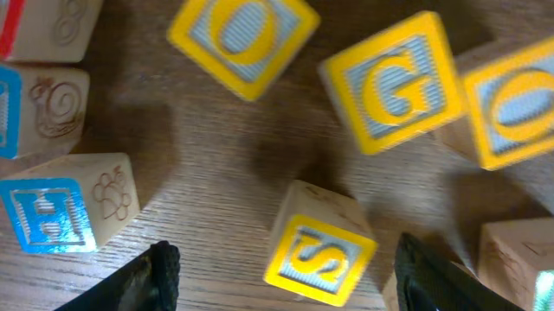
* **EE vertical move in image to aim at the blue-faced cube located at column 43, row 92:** up
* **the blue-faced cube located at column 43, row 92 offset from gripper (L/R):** 3 inches left
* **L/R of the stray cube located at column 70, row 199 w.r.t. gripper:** left
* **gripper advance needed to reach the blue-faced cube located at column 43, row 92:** 1 inch
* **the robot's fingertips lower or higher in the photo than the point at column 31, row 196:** lower
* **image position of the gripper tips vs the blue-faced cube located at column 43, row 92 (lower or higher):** lower
